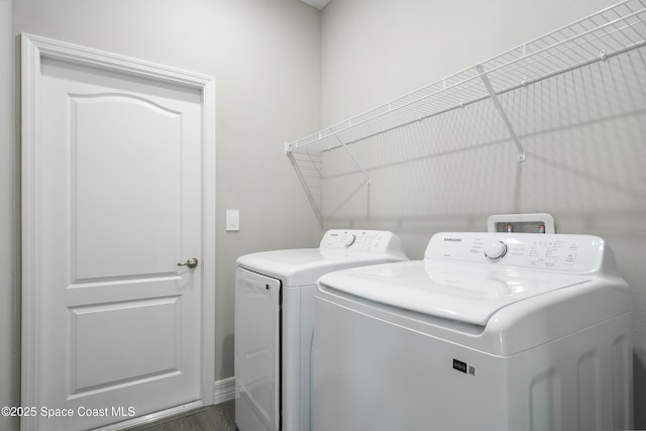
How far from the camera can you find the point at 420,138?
172cm

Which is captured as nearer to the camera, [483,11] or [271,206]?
[483,11]

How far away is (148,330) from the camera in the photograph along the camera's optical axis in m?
1.89

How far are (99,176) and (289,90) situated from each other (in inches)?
53.2

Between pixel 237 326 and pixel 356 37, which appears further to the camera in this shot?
pixel 356 37

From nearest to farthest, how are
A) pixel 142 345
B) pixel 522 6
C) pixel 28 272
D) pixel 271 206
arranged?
1. pixel 522 6
2. pixel 28 272
3. pixel 142 345
4. pixel 271 206

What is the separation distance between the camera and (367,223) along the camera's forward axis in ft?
6.72

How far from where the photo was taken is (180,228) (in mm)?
2008

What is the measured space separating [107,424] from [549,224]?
236 centimetres

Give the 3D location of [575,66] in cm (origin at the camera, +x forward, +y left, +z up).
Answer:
(112, -88, 52)

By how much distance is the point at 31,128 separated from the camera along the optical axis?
156cm

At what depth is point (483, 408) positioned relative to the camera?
0.60m

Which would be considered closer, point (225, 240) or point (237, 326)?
point (237, 326)

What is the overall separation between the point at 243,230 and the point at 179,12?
139cm

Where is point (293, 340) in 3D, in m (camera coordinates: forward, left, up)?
(1.23, 0.11, -0.48)

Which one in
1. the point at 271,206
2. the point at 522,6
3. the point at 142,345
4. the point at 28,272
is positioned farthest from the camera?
the point at 271,206

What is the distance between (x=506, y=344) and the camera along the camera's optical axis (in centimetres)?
58

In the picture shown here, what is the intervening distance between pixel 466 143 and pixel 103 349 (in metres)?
2.17

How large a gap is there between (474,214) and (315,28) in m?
1.96

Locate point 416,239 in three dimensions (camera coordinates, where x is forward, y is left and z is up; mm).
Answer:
(1714, -496, -129)

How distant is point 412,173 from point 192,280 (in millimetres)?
1482

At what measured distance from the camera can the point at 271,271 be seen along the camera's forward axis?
1.34 meters

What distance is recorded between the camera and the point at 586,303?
762mm
